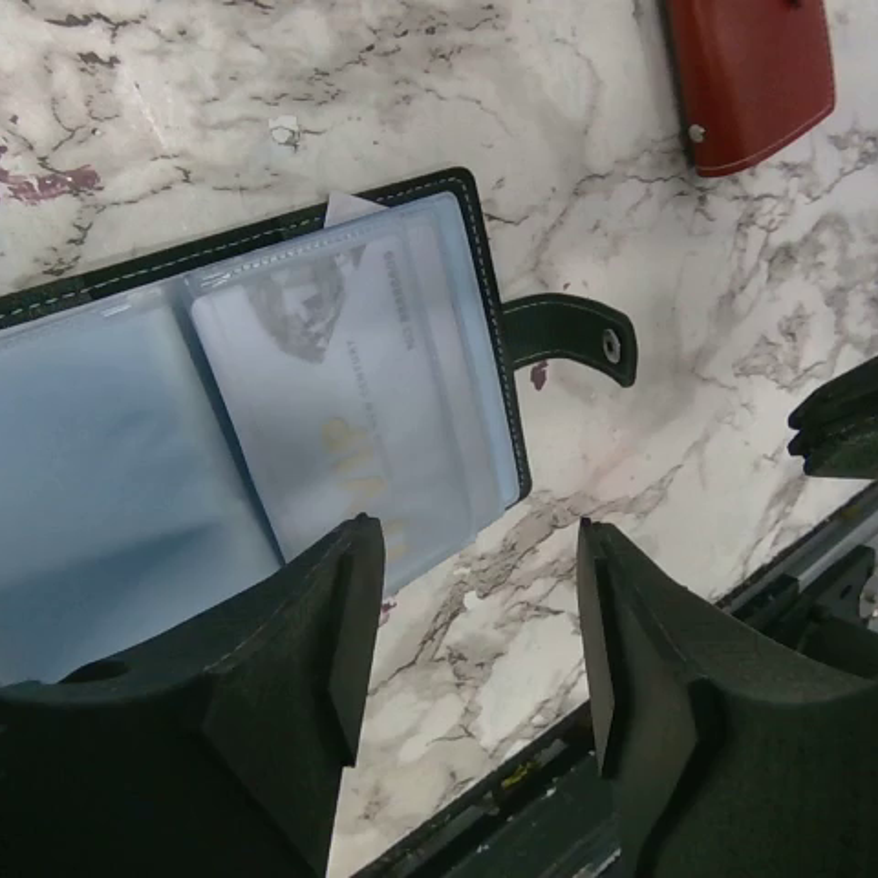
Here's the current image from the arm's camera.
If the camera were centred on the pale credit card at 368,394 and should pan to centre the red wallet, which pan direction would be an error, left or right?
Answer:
left
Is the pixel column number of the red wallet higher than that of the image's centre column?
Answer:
yes
